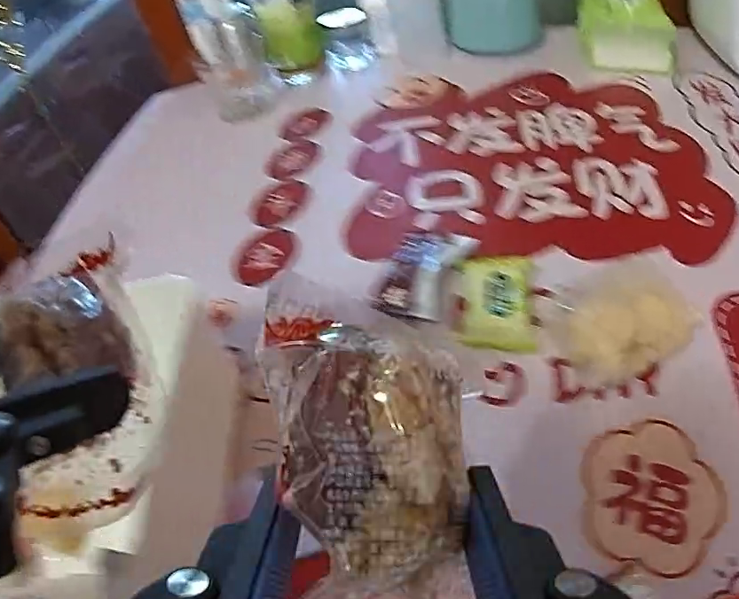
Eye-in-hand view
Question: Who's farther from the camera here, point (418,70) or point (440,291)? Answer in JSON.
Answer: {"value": "point (418,70)"}

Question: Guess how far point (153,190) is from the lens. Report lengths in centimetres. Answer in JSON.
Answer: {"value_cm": 55.1}

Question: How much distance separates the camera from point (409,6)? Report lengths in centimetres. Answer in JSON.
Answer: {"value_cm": 56.0}

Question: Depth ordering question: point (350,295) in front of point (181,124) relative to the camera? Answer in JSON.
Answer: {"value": true}

